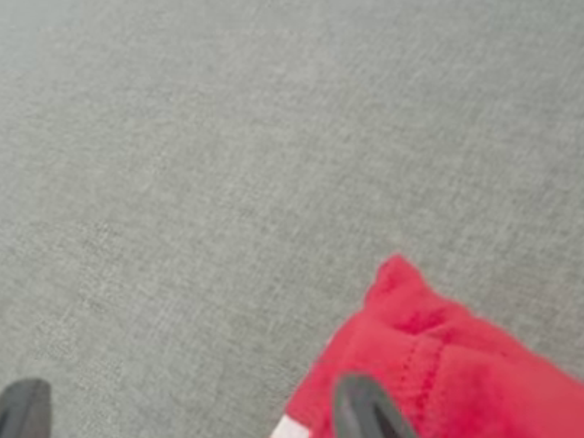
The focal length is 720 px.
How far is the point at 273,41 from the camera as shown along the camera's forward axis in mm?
303

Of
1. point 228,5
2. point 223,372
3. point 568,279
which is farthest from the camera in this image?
point 228,5

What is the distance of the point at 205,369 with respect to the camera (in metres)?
0.216

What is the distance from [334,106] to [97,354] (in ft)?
0.388

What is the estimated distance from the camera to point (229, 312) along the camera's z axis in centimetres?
22.5

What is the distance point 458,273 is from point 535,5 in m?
0.104

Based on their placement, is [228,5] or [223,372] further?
[228,5]

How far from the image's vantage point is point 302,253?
228 mm

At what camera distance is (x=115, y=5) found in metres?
0.387

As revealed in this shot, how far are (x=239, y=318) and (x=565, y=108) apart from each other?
111 mm

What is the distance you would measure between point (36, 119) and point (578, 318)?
26.5cm

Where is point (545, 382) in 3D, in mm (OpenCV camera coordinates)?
(49, 31, 140)

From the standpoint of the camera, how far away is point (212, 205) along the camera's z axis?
10.14 inches

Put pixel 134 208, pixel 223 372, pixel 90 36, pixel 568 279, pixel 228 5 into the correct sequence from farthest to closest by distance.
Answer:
pixel 90 36
pixel 228 5
pixel 134 208
pixel 223 372
pixel 568 279

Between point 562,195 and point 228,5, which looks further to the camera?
point 228,5

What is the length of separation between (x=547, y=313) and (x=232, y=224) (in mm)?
107

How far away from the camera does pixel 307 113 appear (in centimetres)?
26.6

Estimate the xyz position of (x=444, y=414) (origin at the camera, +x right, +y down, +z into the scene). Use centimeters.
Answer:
(3.0, 3.8, 14.1)

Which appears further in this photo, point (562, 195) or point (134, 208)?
point (134, 208)

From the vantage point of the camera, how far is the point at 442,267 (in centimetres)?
20.4

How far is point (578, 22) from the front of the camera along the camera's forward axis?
0.244 meters

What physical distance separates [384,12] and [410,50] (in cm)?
2.7

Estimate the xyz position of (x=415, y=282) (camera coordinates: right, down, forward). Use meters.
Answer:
(0.029, 0.015, 0.176)
